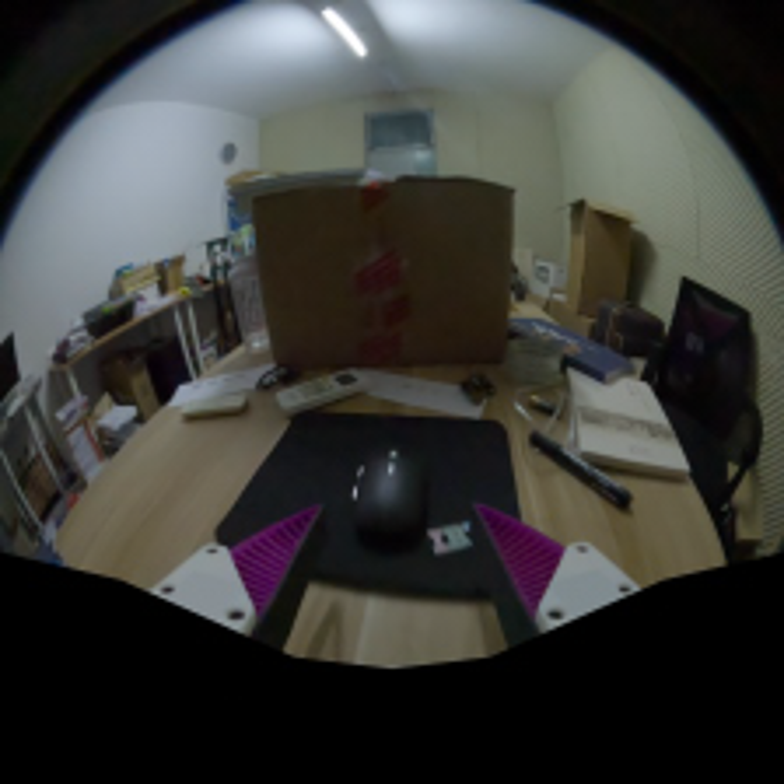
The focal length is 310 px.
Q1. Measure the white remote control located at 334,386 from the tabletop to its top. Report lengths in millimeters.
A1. 19 mm.

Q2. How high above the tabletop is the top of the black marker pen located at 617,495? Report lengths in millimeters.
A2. 17 mm.

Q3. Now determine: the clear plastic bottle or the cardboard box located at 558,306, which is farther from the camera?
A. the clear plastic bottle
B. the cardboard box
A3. B. the cardboard box

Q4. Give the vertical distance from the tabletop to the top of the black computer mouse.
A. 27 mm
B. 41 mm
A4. B. 41 mm

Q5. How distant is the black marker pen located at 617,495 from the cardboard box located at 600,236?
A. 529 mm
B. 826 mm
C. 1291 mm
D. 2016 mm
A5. D. 2016 mm

